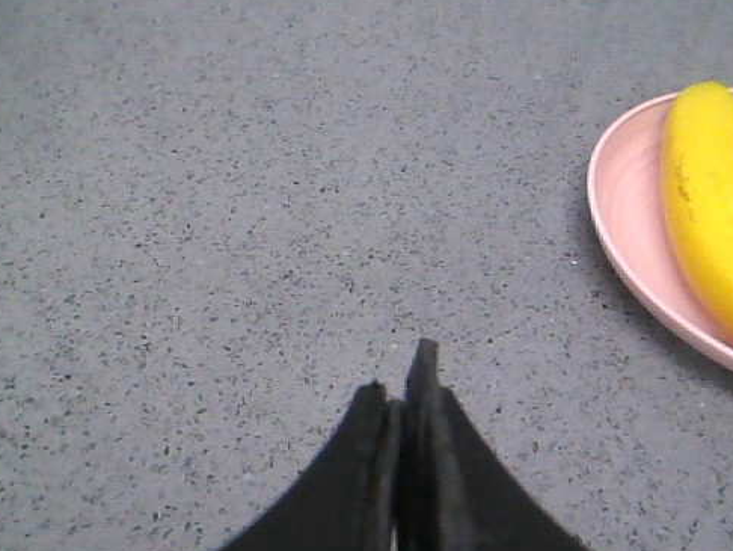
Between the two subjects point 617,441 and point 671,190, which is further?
point 671,190

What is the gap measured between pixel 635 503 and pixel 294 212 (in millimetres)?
197

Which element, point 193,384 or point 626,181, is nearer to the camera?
point 193,384

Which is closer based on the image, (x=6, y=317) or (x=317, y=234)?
(x=6, y=317)

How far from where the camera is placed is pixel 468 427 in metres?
0.105

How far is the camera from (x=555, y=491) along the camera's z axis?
266 millimetres

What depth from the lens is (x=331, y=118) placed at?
16.00 inches

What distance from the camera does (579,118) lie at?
0.415 metres

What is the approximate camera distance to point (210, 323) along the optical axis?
0.312 metres

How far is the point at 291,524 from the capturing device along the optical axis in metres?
0.079

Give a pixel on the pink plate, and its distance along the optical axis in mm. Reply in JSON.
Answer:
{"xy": [638, 266], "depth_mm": 328}

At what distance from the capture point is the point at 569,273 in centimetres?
33.6

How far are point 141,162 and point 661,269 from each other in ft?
0.839

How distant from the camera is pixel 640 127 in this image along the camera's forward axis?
37.5 cm

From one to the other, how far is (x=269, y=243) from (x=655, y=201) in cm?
19.0

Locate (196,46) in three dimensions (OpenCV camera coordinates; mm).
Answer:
(-100, -136, 447)

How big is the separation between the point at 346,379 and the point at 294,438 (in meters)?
0.032

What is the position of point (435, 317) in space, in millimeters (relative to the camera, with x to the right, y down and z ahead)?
(30, 18, 317)
